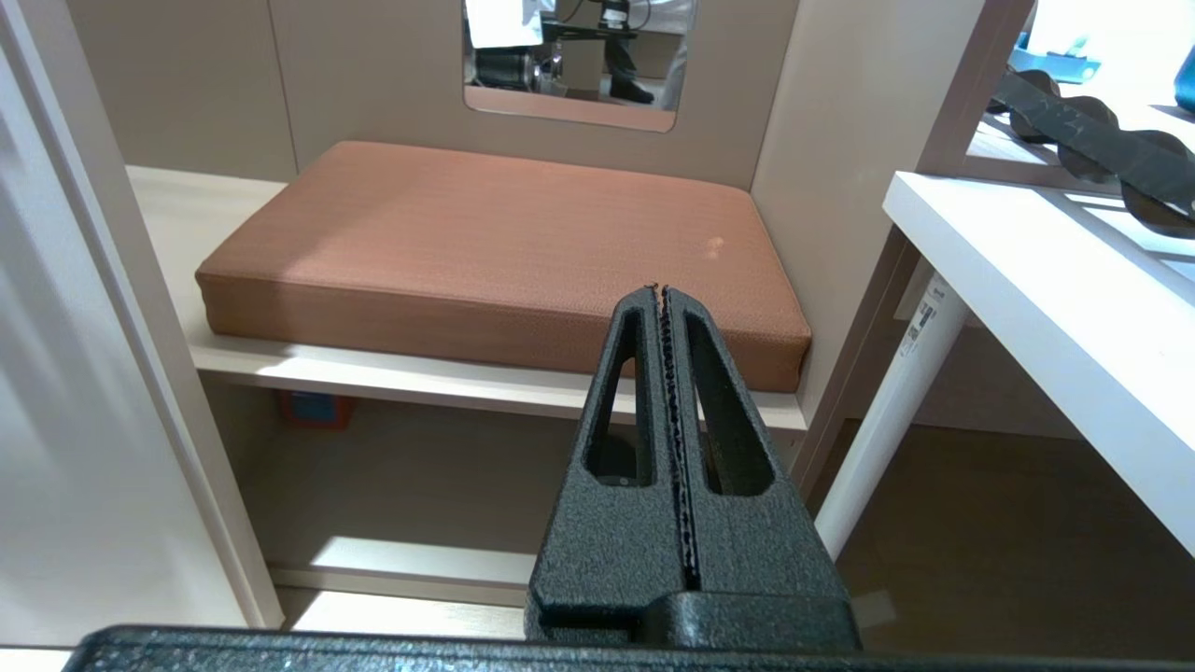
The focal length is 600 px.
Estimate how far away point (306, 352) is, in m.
0.68
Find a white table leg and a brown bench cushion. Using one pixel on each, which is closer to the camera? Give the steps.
White table leg: at (939, 315), depth ~ 49.2 cm
Brown bench cushion: at (433, 253), depth ~ 70.5 cm
Depths: 49.2 < 70.5
Closer: white table leg
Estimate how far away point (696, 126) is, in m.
0.97
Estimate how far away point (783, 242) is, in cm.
82.2
